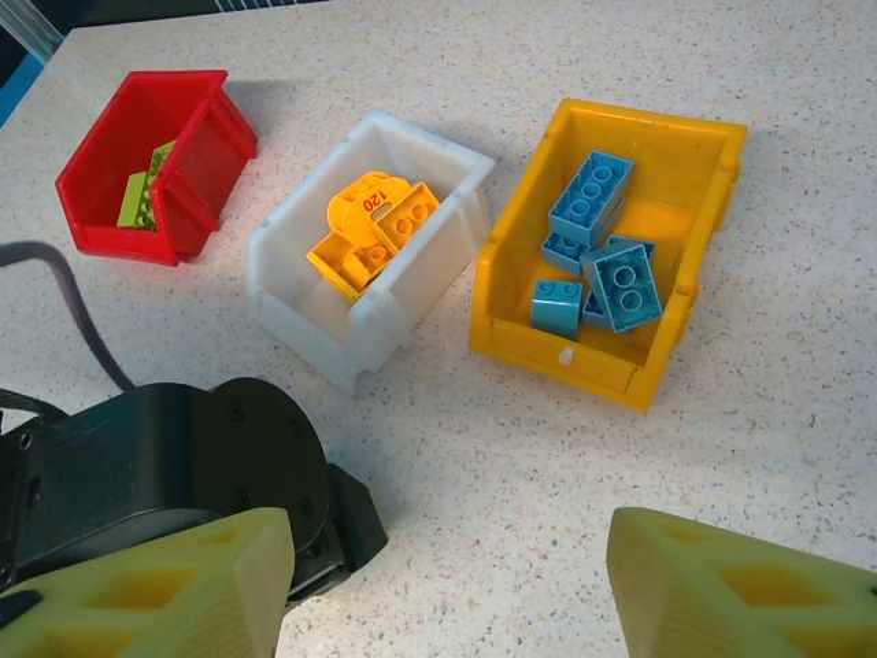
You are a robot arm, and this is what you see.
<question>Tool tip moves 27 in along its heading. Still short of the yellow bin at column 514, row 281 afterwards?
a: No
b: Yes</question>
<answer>a</answer>
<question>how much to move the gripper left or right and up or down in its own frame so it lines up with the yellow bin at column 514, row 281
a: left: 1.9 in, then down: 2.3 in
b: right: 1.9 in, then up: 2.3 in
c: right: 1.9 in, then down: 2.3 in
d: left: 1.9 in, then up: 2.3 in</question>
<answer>c</answer>
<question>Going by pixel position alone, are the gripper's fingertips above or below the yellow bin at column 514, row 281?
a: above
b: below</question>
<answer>b</answer>
